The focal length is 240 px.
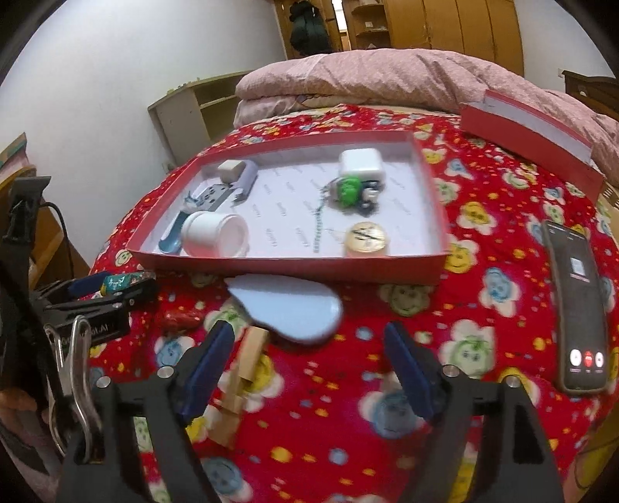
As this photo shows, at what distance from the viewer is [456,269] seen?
14.3cm

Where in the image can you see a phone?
[577, 310]

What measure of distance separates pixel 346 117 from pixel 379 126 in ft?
0.31

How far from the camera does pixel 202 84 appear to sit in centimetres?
103.8

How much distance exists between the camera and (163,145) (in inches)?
48.23

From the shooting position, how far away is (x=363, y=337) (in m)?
0.13

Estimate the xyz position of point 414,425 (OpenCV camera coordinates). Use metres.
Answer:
(0.055, 0.087, 0.094)

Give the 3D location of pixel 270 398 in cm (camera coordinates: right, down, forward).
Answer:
(-2.3, 7.9, 11.9)

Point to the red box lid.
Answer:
(530, 128)

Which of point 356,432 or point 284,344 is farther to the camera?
point 284,344

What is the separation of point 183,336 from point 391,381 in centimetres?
14.6

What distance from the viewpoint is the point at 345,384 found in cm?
11.8

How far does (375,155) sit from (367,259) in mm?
136

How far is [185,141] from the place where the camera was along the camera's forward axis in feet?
3.98

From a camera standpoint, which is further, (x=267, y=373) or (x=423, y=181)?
(x=423, y=181)

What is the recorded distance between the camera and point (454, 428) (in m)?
0.04

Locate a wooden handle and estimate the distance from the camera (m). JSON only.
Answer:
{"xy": [252, 353], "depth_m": 0.128}

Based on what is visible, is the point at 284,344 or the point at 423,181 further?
the point at 423,181

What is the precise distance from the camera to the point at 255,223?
21.2 centimetres

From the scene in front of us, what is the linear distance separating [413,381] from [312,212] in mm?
160

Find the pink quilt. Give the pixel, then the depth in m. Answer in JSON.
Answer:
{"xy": [387, 74], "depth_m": 0.528}
